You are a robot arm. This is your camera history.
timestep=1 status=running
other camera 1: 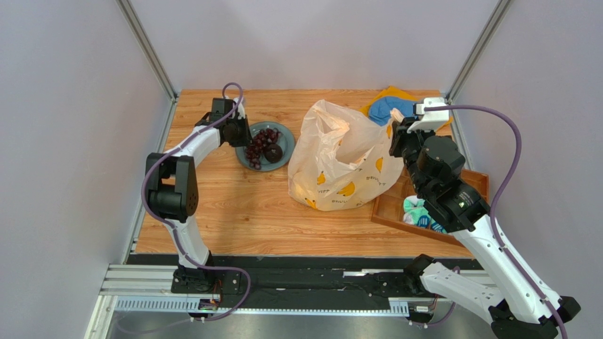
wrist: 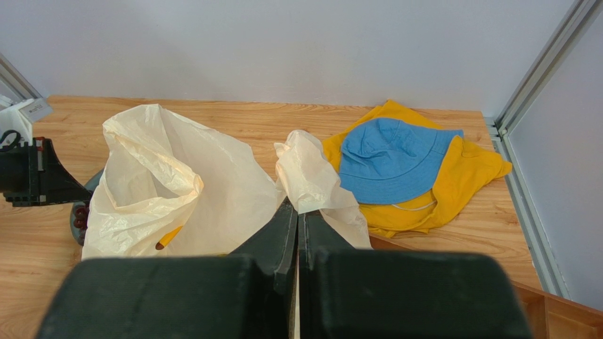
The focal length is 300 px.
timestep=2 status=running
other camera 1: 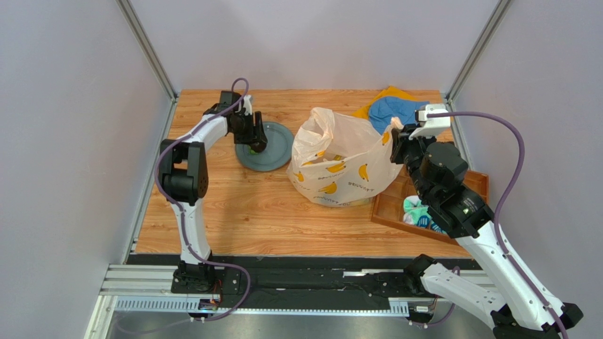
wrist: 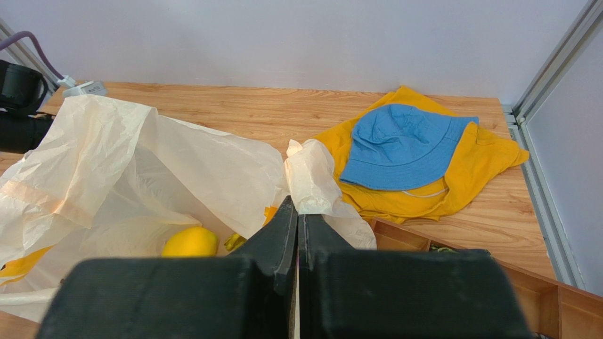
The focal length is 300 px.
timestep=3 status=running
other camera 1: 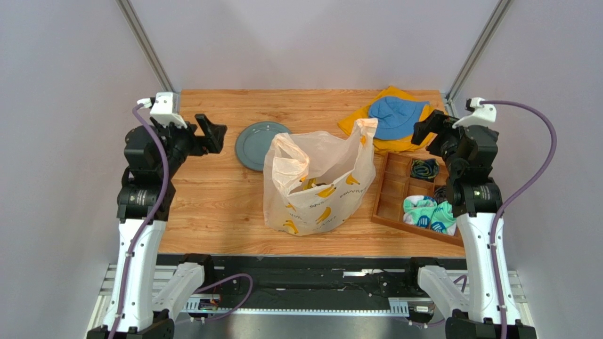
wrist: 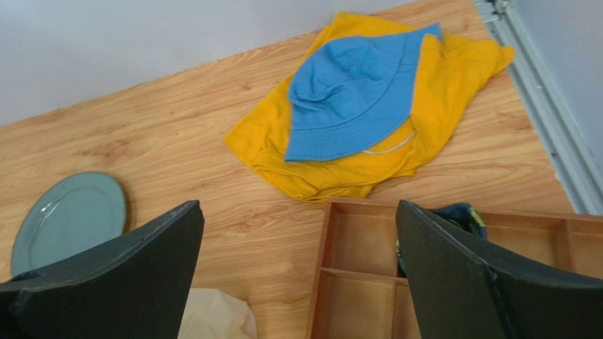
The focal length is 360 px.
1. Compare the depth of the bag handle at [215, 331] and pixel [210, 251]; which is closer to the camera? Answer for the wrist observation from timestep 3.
The bag handle at [215, 331] sits closer.
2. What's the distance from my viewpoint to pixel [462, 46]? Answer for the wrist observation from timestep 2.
Roughly 23.0 inches from the viewpoint.
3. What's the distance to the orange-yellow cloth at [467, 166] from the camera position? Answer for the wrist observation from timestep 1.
The camera is 23.0 inches from the orange-yellow cloth at [467, 166].
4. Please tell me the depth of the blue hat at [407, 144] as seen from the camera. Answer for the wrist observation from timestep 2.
Estimated at 22.7 inches.
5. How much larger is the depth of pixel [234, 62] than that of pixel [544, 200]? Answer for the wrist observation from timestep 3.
I'd say 9.6 inches.
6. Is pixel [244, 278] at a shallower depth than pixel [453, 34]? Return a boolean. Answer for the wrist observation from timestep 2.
true
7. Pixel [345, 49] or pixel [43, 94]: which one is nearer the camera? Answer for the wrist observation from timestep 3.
It looks like pixel [345, 49] is nearer.
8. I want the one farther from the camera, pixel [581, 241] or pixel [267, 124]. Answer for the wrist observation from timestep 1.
Pixel [267, 124], it's more distant.
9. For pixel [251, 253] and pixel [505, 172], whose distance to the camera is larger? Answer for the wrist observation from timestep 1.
Farther: pixel [505, 172]
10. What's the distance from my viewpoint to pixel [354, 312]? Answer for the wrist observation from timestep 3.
Looks like 16.6 inches.
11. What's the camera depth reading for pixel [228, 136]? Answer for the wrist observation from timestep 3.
Pixel [228, 136] sits about 23.0 inches away.
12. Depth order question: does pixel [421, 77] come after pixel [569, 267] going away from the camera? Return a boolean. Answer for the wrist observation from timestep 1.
true
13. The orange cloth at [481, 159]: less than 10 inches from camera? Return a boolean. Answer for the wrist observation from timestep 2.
false
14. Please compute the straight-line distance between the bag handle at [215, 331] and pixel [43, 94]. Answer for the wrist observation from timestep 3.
About 25.4 inches, straight-line.
